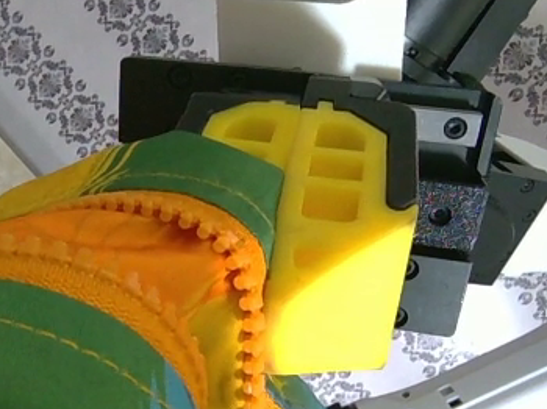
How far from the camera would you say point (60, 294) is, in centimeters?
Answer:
6.6 cm
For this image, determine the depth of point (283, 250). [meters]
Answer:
0.105 m
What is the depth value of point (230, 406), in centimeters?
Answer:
9.3 cm
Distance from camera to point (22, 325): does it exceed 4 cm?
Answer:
yes
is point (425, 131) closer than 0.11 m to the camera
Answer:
no
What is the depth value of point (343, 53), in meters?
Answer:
0.174 m
